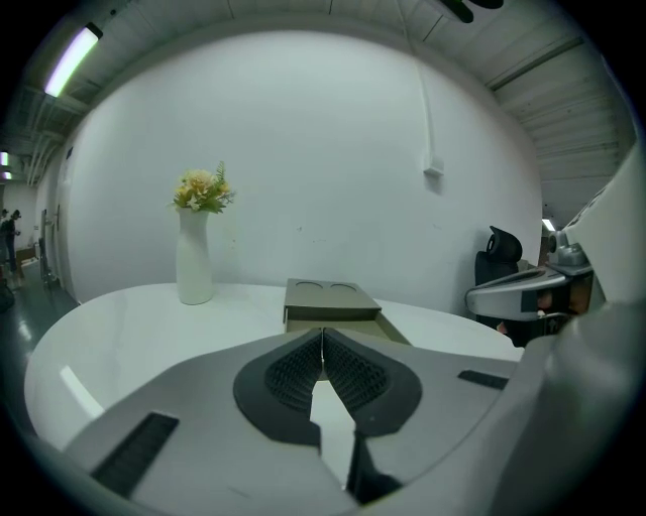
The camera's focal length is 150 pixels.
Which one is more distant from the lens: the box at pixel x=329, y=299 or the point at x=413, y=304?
The point at x=413, y=304
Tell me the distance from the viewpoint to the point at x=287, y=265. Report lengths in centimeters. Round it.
About 54 centimeters
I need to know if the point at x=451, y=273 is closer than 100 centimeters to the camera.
Yes
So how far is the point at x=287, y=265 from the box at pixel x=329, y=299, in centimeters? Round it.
About 23 centimeters
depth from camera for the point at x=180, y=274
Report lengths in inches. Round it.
About 11 inches
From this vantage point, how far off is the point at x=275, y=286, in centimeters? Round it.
About 52 centimeters
